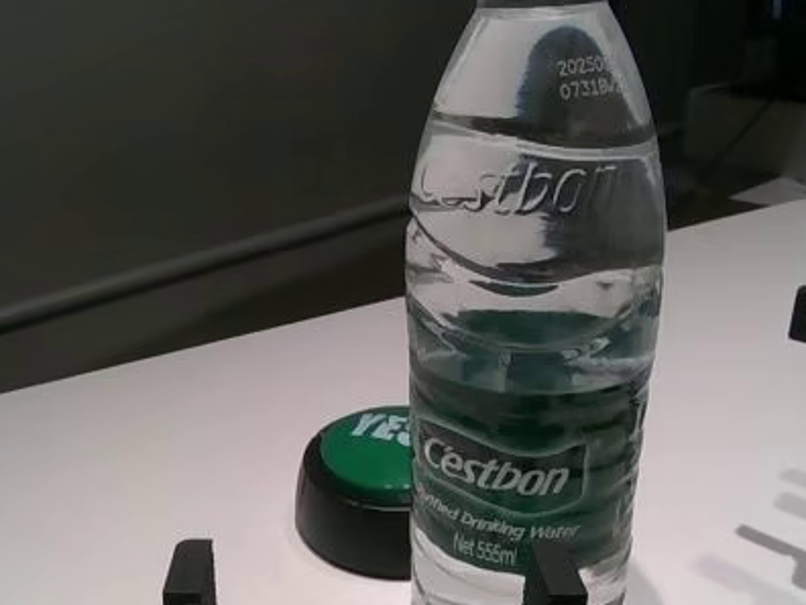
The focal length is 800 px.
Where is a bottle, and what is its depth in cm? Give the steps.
Location: (536, 231)
Endpoints: (407, 287), (657, 304)
Apparent size = sqrt((657 - 407)^2 + (304 - 287)^2) = 251 px
True size: about 6.1 cm
Depth = focal length * true size / apparent size = 800 * 6.1 / 251 = 19.4 cm
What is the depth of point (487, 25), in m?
0.183
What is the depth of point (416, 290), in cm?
20.5
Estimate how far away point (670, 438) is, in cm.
38.6
